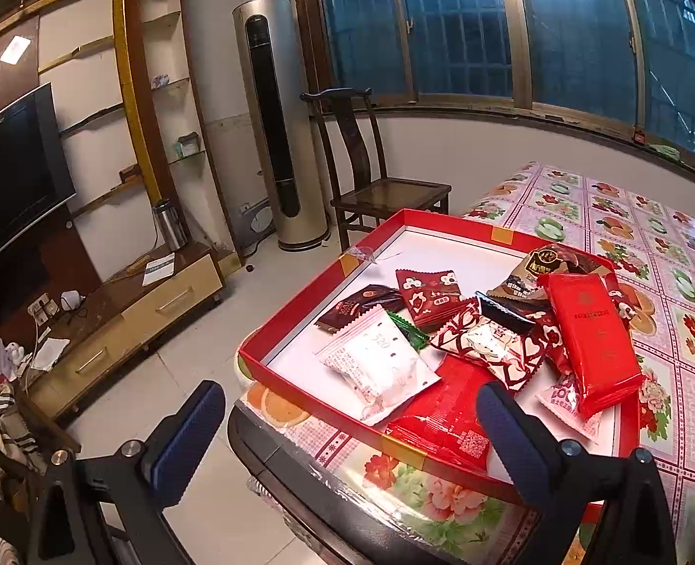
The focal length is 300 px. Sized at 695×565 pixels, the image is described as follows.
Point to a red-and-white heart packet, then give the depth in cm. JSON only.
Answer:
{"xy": [495, 343], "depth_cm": 16.4}

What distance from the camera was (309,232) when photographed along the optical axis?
1.979 metres

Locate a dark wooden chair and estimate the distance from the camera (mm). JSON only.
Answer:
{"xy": [378, 187], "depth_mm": 1443}

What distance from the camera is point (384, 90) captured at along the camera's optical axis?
63.19 inches

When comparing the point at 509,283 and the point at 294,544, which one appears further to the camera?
the point at 294,544

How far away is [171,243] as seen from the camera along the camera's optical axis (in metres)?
1.495

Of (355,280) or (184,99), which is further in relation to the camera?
(184,99)

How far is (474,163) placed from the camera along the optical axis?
4.528ft

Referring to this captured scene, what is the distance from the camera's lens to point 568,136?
0.970 m

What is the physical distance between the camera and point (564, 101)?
964 mm

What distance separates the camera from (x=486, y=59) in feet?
3.777

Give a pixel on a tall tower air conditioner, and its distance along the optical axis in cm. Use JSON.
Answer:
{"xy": [275, 128], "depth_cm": 156.5}

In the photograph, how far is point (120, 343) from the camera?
3.851 feet

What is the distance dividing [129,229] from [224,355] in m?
1.009

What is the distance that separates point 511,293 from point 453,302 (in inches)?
2.59

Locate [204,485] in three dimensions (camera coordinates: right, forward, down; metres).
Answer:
(-0.500, 0.774, 0.691)

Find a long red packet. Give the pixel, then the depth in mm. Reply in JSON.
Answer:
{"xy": [592, 338], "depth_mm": 140}

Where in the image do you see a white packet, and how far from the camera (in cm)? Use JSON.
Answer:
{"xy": [378, 363], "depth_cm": 17.0}

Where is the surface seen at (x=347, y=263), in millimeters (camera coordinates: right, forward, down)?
(0, 282, -17)

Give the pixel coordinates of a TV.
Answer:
[7,177]

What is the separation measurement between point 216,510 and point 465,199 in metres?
1.814

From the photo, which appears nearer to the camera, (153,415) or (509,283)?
(509,283)

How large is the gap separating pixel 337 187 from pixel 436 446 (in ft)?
4.197
